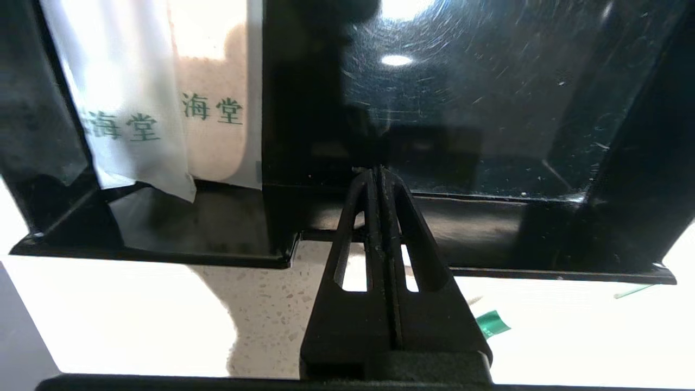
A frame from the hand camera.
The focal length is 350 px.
Input: How far does the surface at column 119, row 329 sit from the surface at column 474, row 137?
(A) 21.4 cm (B) 9.7 cm
Output: A
Input: quick check: the surface at column 40, row 169 or the surface at column 594, row 181 closer to cam?
(A) the surface at column 40, row 169 (B) the surface at column 594, row 181
Output: A
Input: Which sits closer to the camera, the surface at column 119, row 329 or the surface at column 474, row 137, in this frame?
(A) the surface at column 474, row 137 (B) the surface at column 119, row 329
Output: A
Input: Please determine how far apart the surface at column 642, row 45 and the surface at column 206, row 93 are.
(A) 8.0 cm (B) 15.8 cm
Output: B
Input: How far do you reckon the surface at column 594, row 181 is from the surface at column 269, row 47?
(A) 28.2 cm (B) 101.5 cm (C) 53.5 cm (D) 14.8 cm
Output: D
